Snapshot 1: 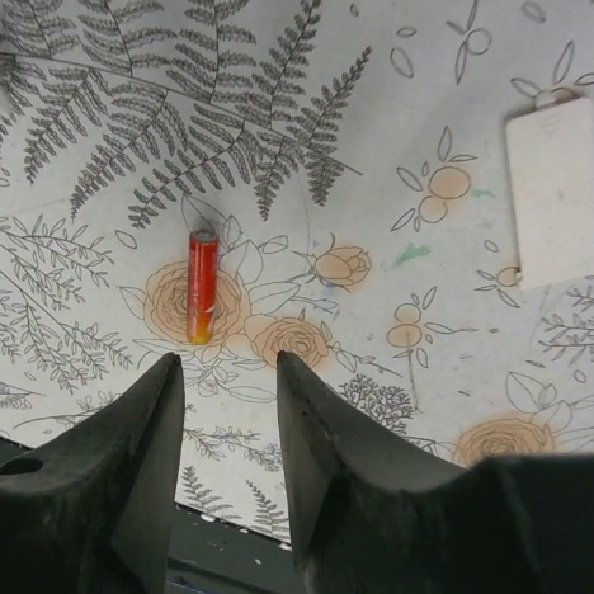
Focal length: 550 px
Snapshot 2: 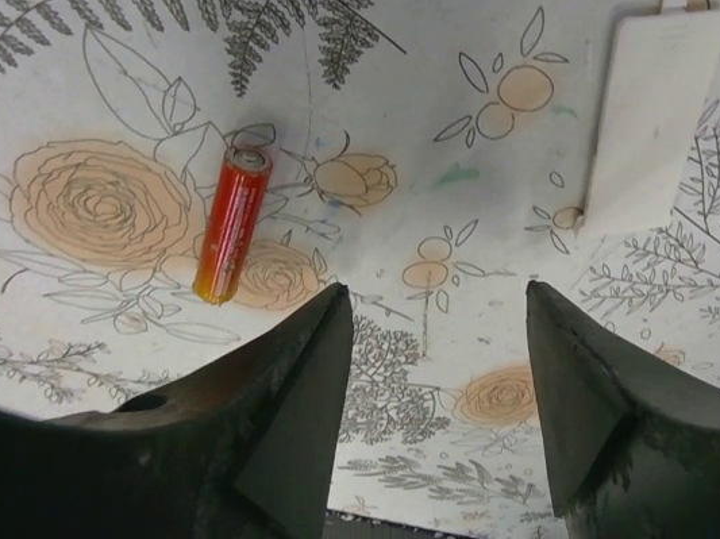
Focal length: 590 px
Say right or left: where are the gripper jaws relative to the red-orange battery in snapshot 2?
Right.

